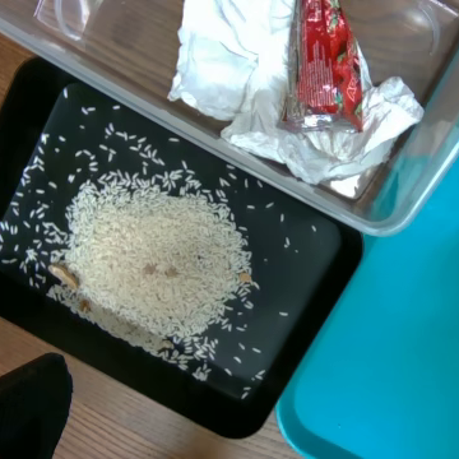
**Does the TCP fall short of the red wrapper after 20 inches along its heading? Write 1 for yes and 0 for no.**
0

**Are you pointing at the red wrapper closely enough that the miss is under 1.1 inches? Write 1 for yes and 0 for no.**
0

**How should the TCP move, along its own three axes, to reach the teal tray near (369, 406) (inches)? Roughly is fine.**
right 3 inches, down 8 inches, forward 7 inches

